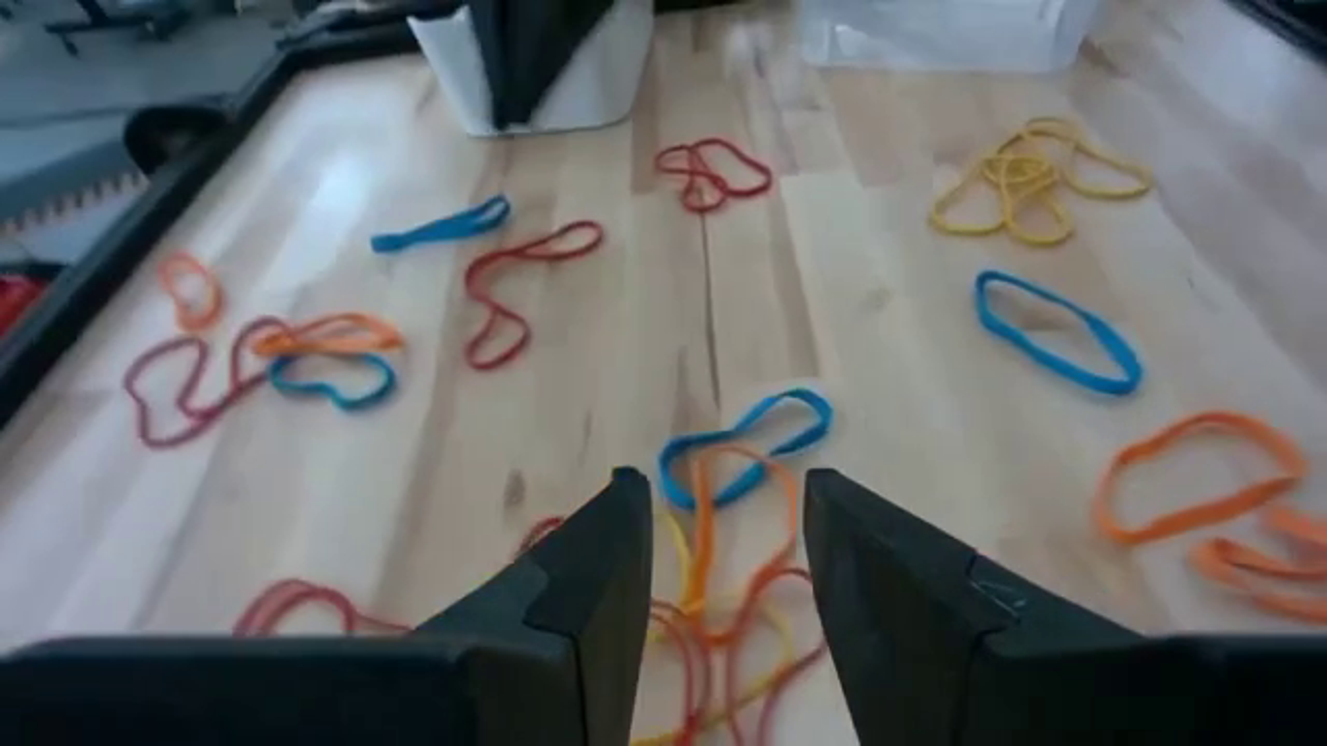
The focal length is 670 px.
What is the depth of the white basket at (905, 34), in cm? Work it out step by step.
Actual span: about 17.7 cm
Opposite edges: (801, 36), (1085, 36)
Span in the image = 1085 - 801 = 284 px
Depth = focal length * actual span / span in the image = 670 * 17.7 / 284 = 41.8 cm
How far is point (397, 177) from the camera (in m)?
0.452
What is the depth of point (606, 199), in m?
0.397
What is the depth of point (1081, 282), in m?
0.298
